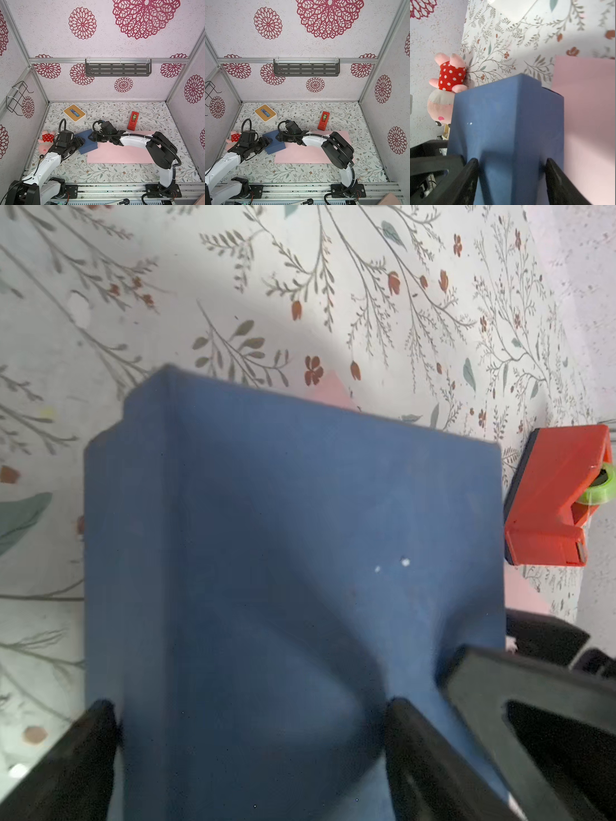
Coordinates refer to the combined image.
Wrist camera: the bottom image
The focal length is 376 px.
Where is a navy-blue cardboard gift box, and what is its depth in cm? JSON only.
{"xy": [289, 545], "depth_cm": 8.1}
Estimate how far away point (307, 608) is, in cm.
8.3
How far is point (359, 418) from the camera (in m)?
0.095
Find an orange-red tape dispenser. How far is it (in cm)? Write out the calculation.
Location: (558, 498)
Endpoints: (562, 427), (562, 566)
Apparent size = 566 - 427 = 139 px
Real size ~ 15.7 cm
Depth = focal length * real size / apparent size = 376 * 15.7 / 139 = 42.5 cm
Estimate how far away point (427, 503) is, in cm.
10.8
